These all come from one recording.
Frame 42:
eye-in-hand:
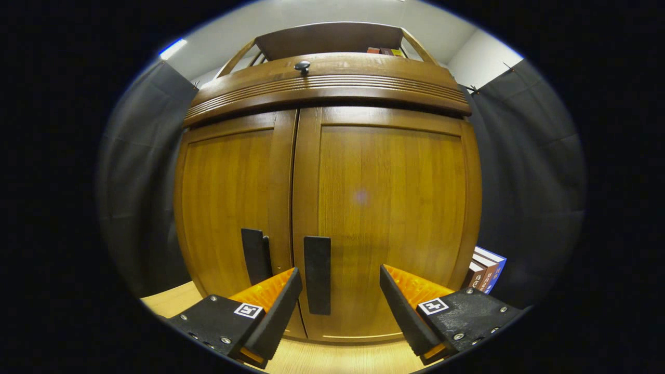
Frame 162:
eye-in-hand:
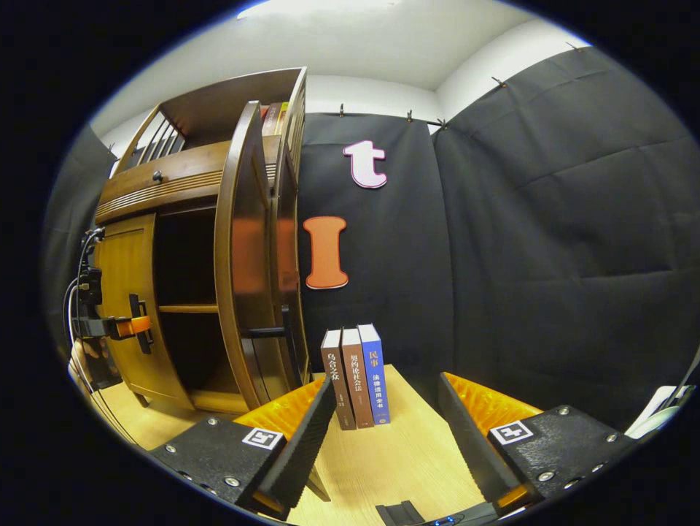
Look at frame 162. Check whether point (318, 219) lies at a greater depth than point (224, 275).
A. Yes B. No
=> A. Yes
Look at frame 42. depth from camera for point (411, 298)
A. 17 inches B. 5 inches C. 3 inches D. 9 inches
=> C. 3 inches
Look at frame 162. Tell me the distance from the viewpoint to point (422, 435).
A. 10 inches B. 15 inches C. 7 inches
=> B. 15 inches
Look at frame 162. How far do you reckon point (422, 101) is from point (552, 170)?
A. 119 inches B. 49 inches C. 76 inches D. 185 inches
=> C. 76 inches
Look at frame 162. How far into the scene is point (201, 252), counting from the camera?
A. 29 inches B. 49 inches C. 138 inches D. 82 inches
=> A. 29 inches
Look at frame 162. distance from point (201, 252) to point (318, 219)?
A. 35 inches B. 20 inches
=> B. 20 inches
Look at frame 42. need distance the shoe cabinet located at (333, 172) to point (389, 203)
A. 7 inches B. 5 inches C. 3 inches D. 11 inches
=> C. 3 inches
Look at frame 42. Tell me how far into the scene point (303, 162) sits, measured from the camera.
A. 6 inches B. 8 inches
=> B. 8 inches
